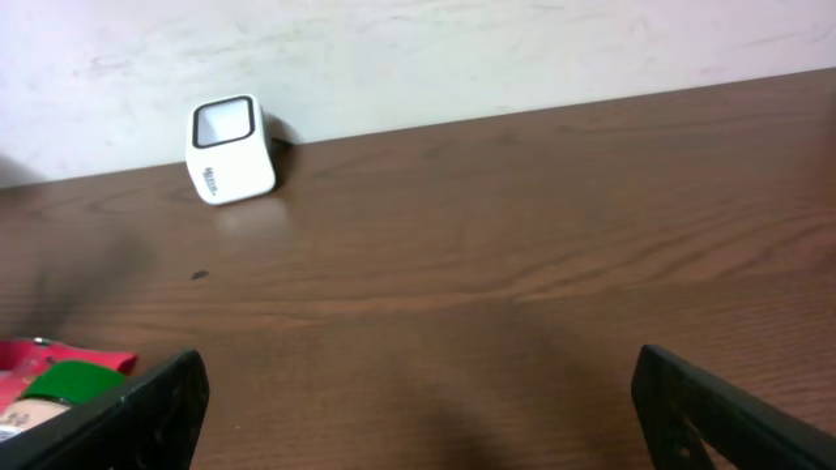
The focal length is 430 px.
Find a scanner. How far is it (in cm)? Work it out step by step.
Position in the image: (231, 149)
Edge pixels: (187, 159), (270, 140)
Size in the image = sqrt((270 - 187)^2 + (159 - 140)^2) = 85 px
Actual size ≈ 9.0 cm
Depth = focal length * actual size / size in the image = 430 * 9.0 / 85 = 45.5 cm
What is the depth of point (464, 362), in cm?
26.8
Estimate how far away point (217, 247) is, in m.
0.421
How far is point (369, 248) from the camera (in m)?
0.379
